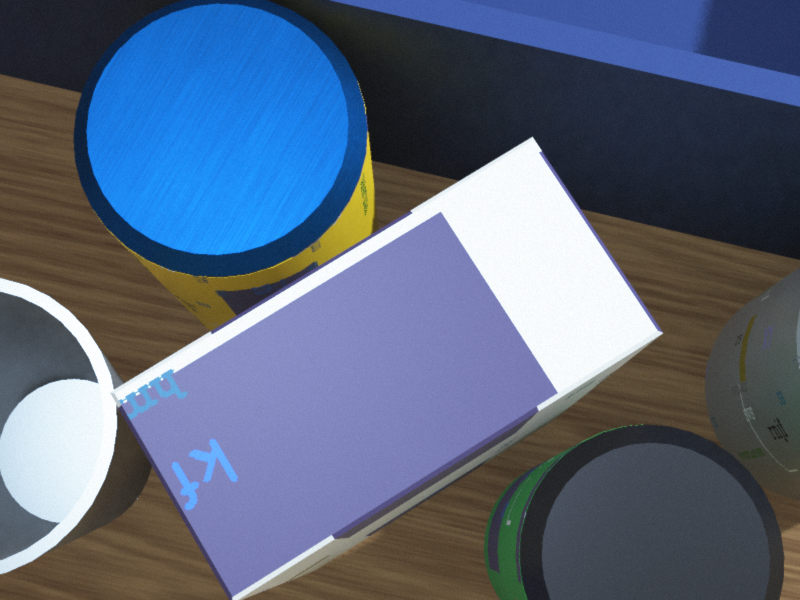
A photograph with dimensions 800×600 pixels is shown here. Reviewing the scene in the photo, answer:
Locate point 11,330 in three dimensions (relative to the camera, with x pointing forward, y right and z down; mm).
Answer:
(332, -103, 8)

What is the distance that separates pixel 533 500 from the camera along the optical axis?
253 millimetres

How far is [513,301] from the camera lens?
211 mm

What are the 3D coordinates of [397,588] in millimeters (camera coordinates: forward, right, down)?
(377, -1, 87)

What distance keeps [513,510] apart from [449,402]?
0.290ft

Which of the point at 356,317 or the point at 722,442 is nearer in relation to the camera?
the point at 356,317

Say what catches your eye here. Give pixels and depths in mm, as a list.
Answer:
- box (386, 373): 209 mm

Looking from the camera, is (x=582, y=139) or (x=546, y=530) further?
(x=582, y=139)

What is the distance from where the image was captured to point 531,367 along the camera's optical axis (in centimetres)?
20.9

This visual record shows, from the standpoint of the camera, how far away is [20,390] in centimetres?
37.8

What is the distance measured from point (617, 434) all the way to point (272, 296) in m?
0.083

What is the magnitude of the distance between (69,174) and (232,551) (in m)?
0.228

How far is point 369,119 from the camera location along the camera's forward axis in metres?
0.361

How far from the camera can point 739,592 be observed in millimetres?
245

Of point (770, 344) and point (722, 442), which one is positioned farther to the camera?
point (722, 442)

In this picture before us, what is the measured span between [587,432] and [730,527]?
0.451 ft

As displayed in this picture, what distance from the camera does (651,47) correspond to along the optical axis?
0.922ft

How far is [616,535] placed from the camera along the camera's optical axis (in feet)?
0.813
